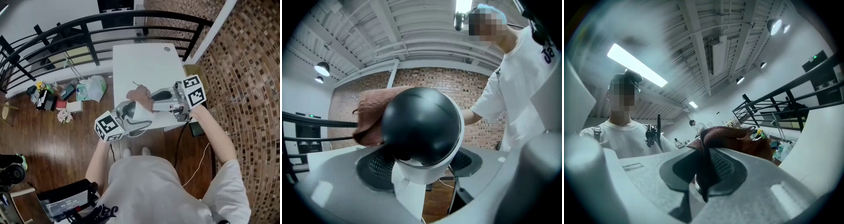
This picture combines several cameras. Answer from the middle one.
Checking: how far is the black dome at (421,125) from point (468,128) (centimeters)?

134.1cm.

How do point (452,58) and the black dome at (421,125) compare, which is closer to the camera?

The black dome at (421,125).

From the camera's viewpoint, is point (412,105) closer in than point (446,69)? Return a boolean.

True

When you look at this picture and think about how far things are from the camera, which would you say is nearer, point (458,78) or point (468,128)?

Point (468,128).

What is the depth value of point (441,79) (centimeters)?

129.4cm.

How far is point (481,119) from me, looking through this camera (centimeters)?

103.1cm.

